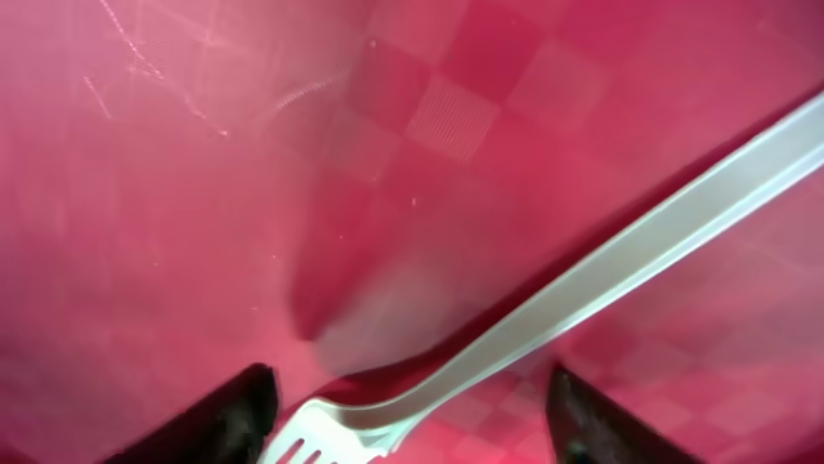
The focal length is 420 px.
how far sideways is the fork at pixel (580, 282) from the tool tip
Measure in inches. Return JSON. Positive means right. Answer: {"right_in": 1.3}
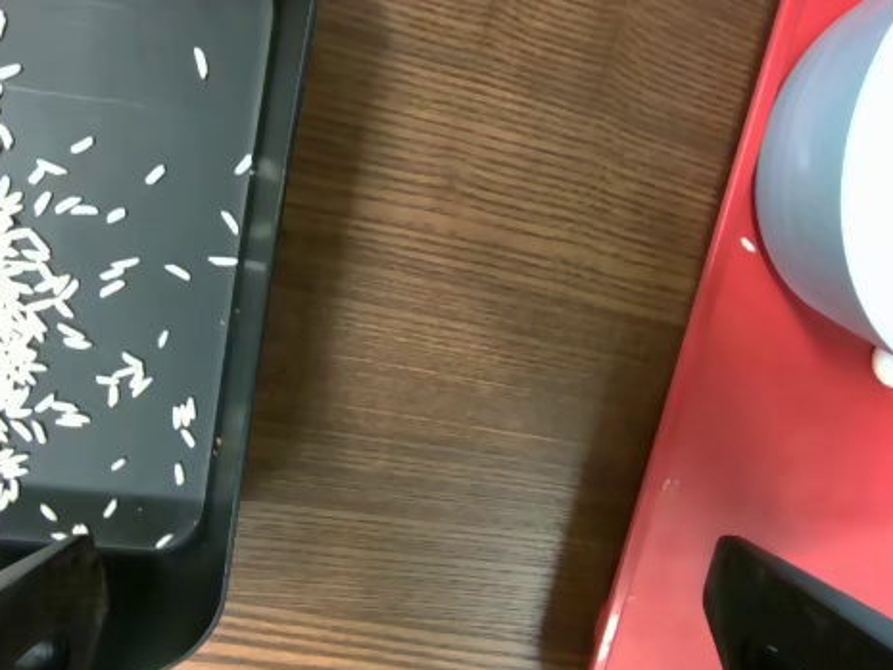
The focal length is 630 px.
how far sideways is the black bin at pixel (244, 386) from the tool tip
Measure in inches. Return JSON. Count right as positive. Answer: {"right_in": -1.6}
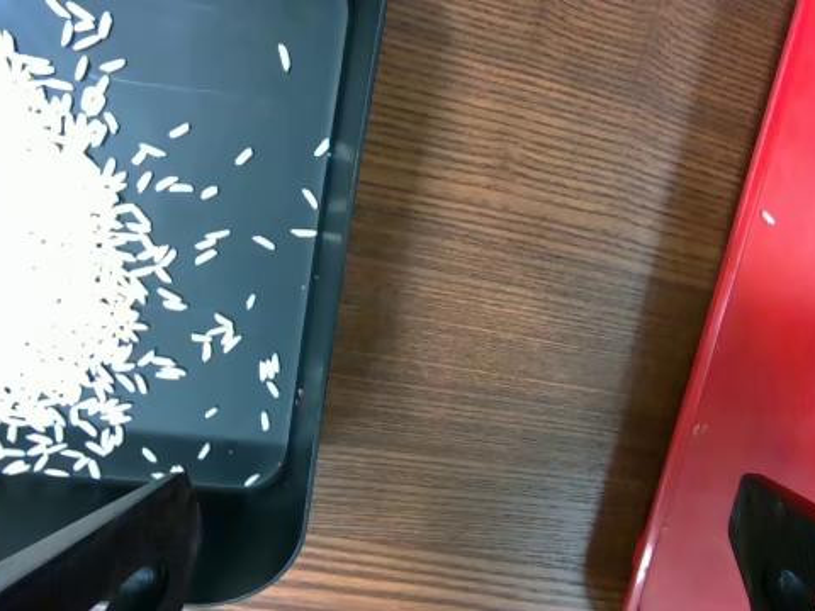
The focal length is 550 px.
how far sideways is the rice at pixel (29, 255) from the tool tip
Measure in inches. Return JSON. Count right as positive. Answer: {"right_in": -4.9}
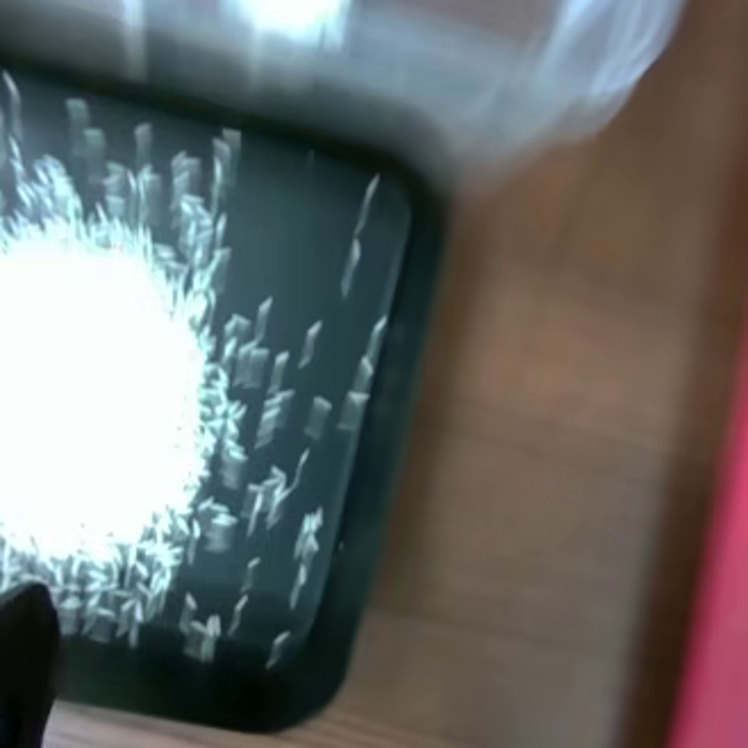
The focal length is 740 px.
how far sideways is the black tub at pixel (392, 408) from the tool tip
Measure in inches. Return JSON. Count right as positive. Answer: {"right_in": -0.4}
